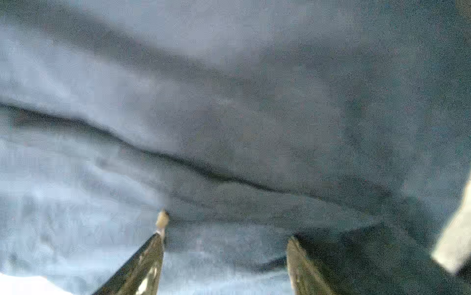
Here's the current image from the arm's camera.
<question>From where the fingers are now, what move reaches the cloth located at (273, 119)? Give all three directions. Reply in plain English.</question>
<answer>Head 2.4 centimetres to the right, 6.2 centimetres up and 1.6 centimetres forward.</answer>
